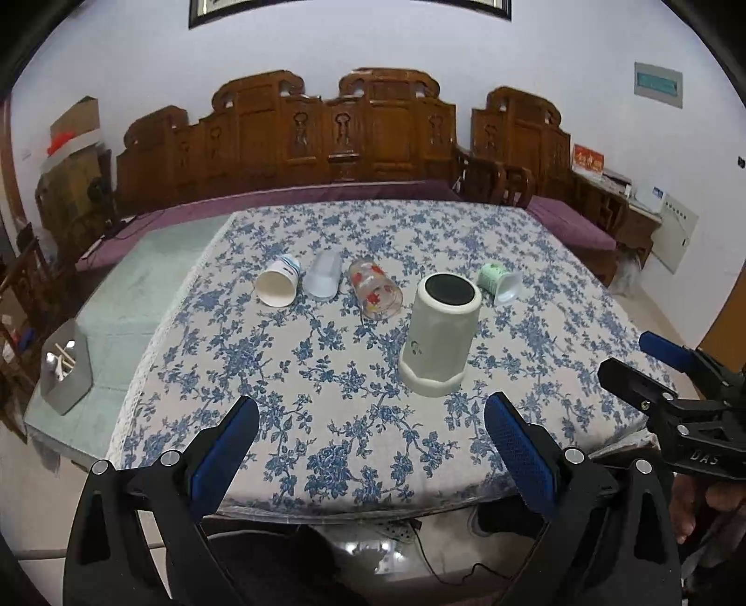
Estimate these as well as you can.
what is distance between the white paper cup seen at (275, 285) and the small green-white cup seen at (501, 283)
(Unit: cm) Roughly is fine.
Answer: About 38 centimetres, straight-line.
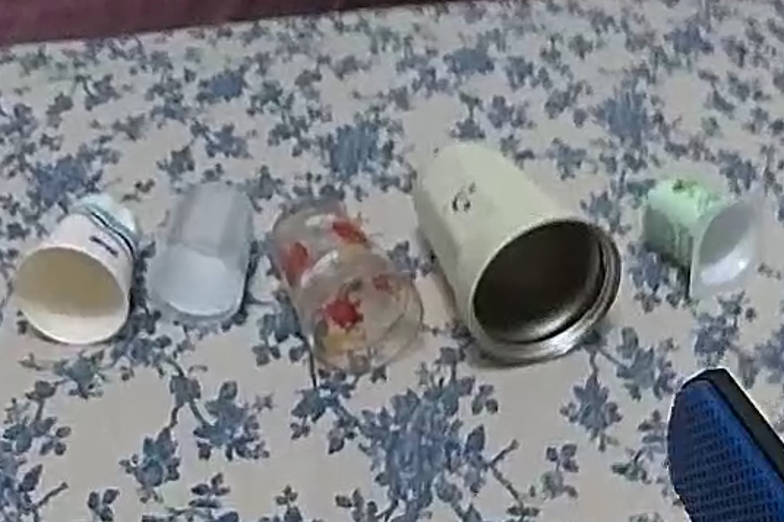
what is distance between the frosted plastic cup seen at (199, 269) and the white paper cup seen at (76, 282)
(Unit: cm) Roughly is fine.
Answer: About 7 centimetres, straight-line.
